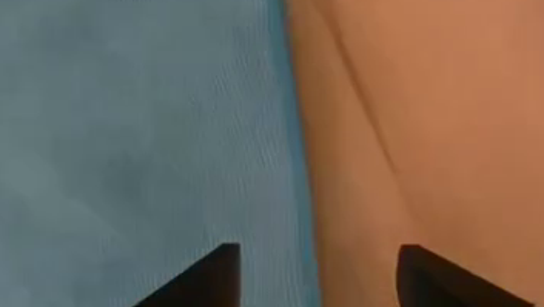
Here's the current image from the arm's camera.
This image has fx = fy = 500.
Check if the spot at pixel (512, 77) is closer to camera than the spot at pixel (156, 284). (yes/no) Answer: yes
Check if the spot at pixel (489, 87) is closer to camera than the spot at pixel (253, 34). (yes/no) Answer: yes
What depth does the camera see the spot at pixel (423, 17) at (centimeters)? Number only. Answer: 17
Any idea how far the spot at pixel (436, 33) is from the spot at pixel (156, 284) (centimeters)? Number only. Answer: 13
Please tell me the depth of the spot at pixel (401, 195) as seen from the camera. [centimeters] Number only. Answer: 16
